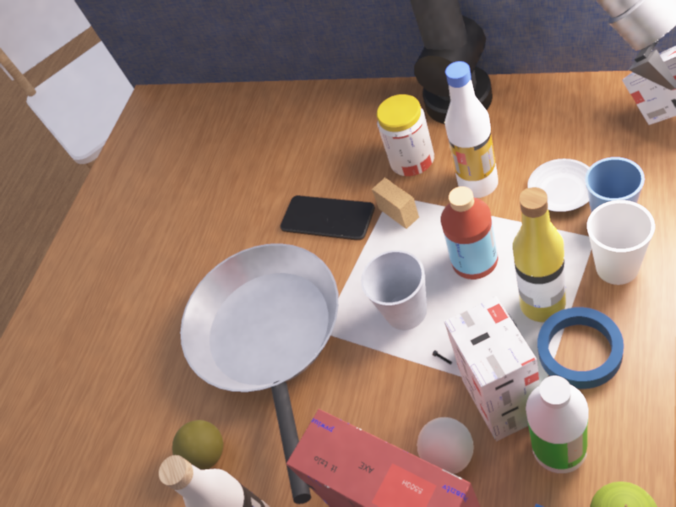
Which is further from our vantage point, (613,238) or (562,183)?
(562,183)

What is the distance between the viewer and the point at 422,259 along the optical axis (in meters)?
1.056

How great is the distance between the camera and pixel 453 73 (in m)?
0.924

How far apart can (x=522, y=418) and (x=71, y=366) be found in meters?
0.692

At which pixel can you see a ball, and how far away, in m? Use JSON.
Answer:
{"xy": [198, 444], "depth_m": 0.919}

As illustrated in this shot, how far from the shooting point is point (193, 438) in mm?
921

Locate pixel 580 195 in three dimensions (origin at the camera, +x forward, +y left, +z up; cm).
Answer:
(103.9, -35.0, 8.4)

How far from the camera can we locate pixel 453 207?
918mm

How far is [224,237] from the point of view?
1188mm

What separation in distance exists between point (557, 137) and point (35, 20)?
157.2 cm

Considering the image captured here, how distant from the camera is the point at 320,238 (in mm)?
1131

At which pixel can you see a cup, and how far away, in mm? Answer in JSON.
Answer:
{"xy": [613, 182], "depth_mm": 980}

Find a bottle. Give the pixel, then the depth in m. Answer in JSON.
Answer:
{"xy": [469, 134], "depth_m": 0.981}

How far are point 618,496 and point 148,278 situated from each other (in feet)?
2.538

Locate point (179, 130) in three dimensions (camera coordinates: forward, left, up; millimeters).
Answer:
(1371, 302, 235)

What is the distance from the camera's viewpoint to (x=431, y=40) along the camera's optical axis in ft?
3.539

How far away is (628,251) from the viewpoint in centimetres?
86.7

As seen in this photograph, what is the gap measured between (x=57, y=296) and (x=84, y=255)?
0.278 ft

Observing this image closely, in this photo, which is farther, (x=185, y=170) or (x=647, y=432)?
(x=185, y=170)

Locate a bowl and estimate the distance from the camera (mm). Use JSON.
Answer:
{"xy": [562, 183], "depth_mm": 1059}

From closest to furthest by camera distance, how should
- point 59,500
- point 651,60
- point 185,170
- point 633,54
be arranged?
point 651,60 < point 59,500 < point 633,54 < point 185,170
